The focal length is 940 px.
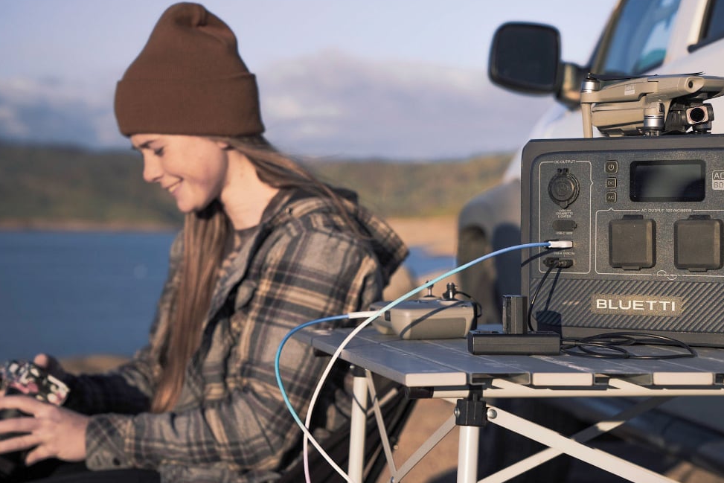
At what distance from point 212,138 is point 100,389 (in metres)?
0.83

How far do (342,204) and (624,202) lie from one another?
983 mm

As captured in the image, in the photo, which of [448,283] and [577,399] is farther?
[577,399]

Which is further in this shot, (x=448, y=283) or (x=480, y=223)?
(x=480, y=223)

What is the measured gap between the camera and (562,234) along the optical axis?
1.63 m

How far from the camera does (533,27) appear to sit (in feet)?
10.7

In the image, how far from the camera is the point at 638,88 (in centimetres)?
167

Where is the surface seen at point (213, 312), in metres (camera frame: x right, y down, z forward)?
(-0.35, 0.17, 2.24)

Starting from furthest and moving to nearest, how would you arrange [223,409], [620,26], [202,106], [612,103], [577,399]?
[620,26] > [577,399] > [202,106] > [223,409] > [612,103]

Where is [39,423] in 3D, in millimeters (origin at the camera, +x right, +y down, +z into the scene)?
(-758, 427, 2201)

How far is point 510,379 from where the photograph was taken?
1.27 meters

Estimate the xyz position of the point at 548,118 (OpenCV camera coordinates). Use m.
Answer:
(0.77, -0.50, 3.89)

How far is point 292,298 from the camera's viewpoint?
7.03ft

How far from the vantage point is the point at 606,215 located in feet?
5.20

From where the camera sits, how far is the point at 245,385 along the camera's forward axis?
213cm

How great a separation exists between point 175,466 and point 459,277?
6.55 feet

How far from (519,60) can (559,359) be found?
2045 millimetres

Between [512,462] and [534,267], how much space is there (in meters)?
2.32

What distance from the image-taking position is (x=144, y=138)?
8.43ft

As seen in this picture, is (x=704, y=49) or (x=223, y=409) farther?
(x=704, y=49)

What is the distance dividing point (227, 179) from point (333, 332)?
0.86 metres

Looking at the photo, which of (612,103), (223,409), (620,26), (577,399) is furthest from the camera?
(620,26)

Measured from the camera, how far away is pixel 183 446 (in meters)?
2.11
